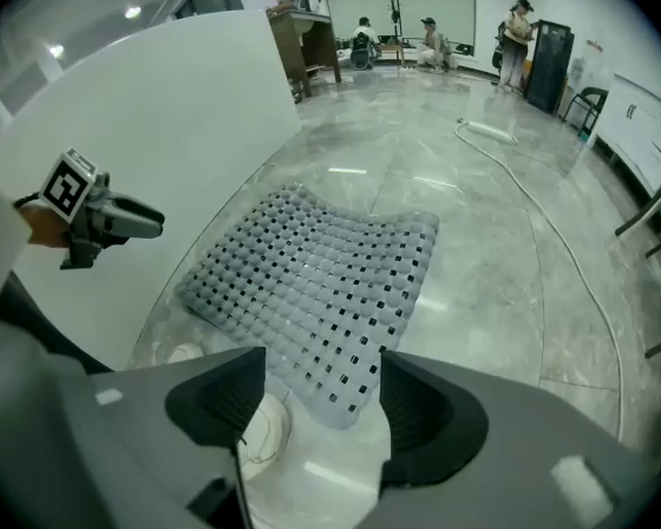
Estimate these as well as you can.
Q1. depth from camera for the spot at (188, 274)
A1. Roughly 0.326 m

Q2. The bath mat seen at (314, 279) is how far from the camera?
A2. Roughly 0.321 m

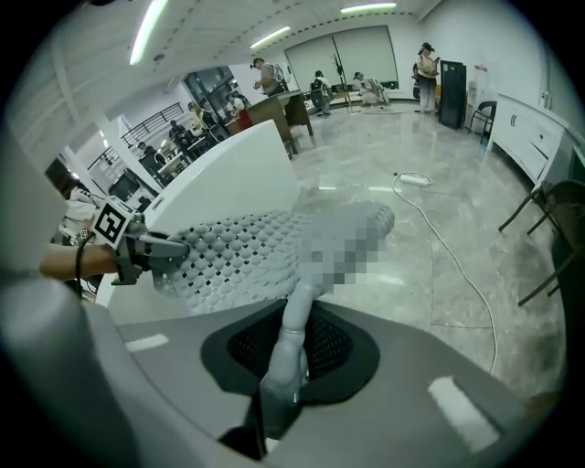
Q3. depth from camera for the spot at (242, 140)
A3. Roughly 0.548 m

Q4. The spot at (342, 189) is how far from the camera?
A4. Roughly 0.963 m

